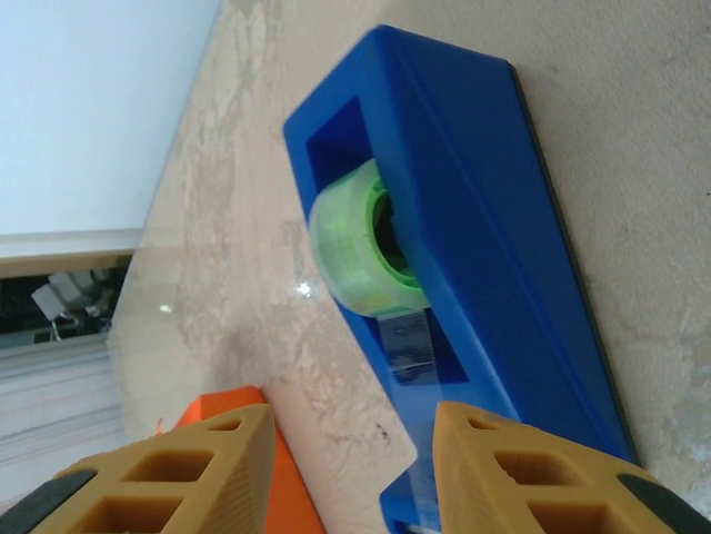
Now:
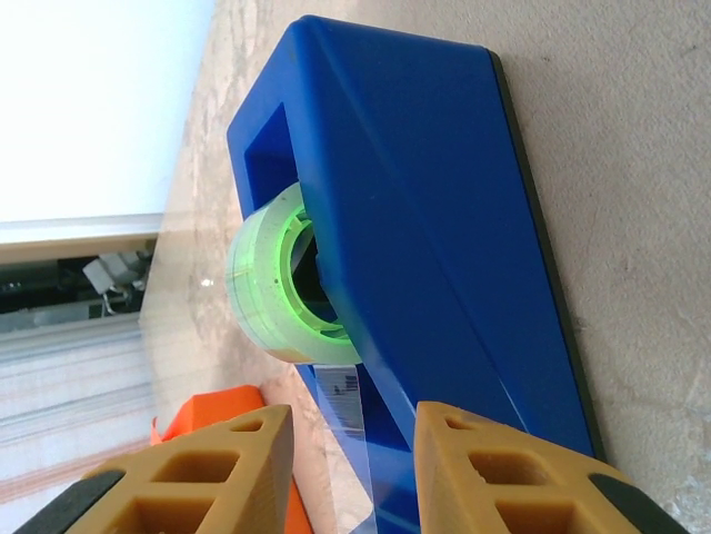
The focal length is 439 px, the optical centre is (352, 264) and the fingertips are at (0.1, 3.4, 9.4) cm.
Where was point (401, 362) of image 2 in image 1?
[468, 301]
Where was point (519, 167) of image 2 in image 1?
[536, 154]
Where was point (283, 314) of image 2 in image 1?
[369, 265]
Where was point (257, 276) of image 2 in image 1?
[349, 232]
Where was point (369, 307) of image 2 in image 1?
[442, 255]
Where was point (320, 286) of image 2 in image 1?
[395, 242]
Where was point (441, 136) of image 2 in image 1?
[481, 126]
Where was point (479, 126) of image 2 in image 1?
[506, 120]
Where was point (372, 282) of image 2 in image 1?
[443, 235]
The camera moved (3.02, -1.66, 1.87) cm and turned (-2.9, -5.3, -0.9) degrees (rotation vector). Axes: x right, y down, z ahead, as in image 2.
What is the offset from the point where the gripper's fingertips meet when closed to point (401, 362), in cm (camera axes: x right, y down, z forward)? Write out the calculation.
Match in image 1: (468, 301)
Lens distortion: small
Corrected for the turn = (468, 301) rotated by (2.9, 5.3, 0.9) degrees = (512, 282)
Parallax in x = 512 - 401 = 111 px
Pixels from centre = 512 - 352 = 160 px
Depth = (focal length * move right - pixels from centre * move ahead) / parallax = (439 * 3.02 - 160 * 1.87) / 111 = (1325.78 - 299.2) / 111 = 1026.58 / 111 = 9.2 cm
Right of the camera = (x - centre x) * depth / focal length = (401 - 352) * 9.2 / 439 = 1.0 cm
Down from the camera = (y - centre y) * depth / focal length = (362 - 264) * 9.2 / 439 = 2.1 cm
From the fingertips = (right, down, depth) - fingertips = (1.0, 2.1, 9.2) - (0.1, 3.4, 9.4) = (0.9, -1.3, -0.2) cm
Between the fingers? maybe
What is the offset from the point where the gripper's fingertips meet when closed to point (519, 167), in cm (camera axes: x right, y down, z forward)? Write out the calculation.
Match in image 1: (536, 154)
Lens distortion: small
Corrected for the turn = (536, 154) rotated by (2.9, 5.3, 0.9) degrees = (591, 128)
Parallax in x = 591 - 519 = 72 px
Pixels from centre = 591 - 352 = 239 px
Depth = (focal length * move right - pixels from centre * move ahead) / parallax = (439 * 3.02 - 239 * 1.87) / 72 = (1325.78 - 446.93) / 72 = 878.85 / 72 = 12.2 cm
Right of the camera = (x - centre x) * depth / focal length = (519 - 352) * 12.2 / 439 = 4.6 cm
Down from the camera = (y - centre y) * depth / focal length = (167 - 264) * 12.2 / 439 = -2.7 cm
From the fingertips = (right, down, depth) - fingertips = (4.6, -2.7, 12.2) - (0.1, 3.4, 9.4) = (4.5, -6.1, 2.8) cm
Between the fingers? no
